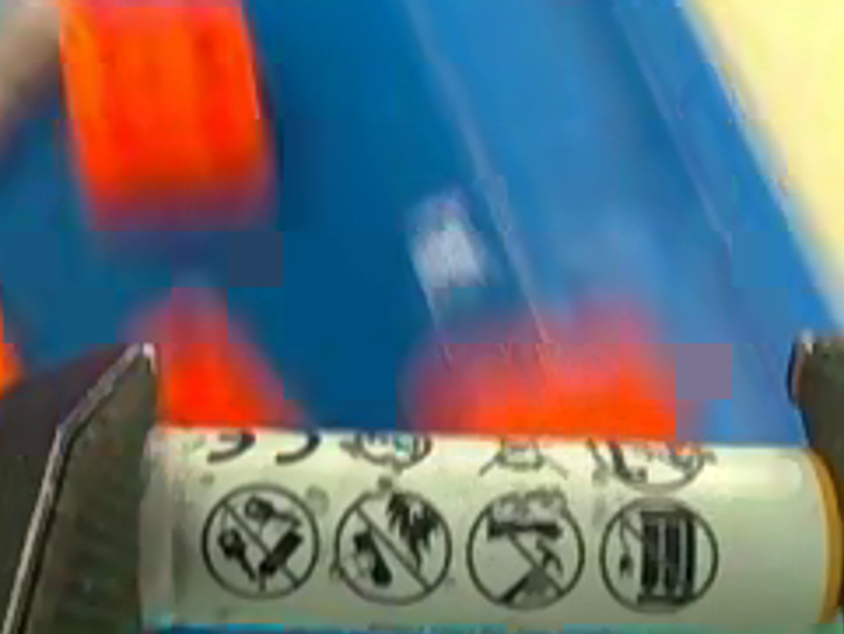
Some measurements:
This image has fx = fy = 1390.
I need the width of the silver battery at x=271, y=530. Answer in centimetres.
1.3 centimetres.
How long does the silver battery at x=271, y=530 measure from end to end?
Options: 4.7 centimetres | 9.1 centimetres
4.7 centimetres
